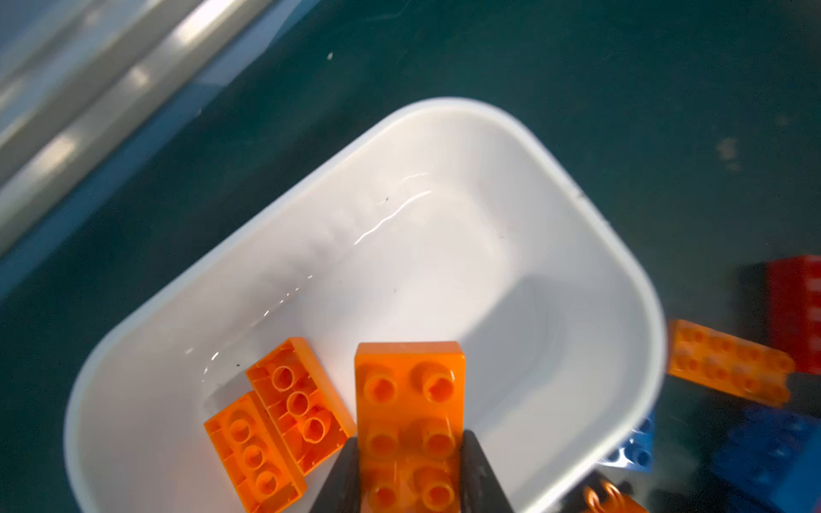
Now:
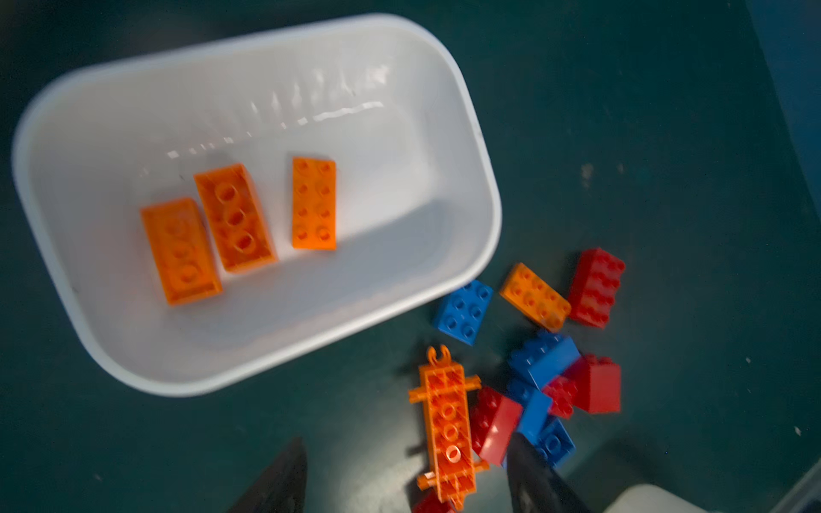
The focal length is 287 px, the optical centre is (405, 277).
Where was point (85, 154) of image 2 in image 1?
[132, 408]
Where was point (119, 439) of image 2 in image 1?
out of view
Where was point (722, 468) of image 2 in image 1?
out of view
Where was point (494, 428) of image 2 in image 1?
out of view
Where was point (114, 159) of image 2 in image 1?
[164, 390]
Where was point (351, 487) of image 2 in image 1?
out of view
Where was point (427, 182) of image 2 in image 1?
[506, 258]
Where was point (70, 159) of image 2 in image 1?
[118, 423]
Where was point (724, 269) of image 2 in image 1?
out of view
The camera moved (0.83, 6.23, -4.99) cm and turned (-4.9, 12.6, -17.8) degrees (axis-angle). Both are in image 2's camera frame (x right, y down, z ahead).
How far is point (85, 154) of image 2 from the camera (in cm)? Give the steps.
Same point in image 1: (132, 408)
Lens distortion: small, but non-square pixels can throw off triangulation
Depth by eye ≈ 15.3 cm
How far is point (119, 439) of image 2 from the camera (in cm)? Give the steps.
Same point in image 1: out of view, so can't triangulate
Depth by eye ≈ 19.7 cm
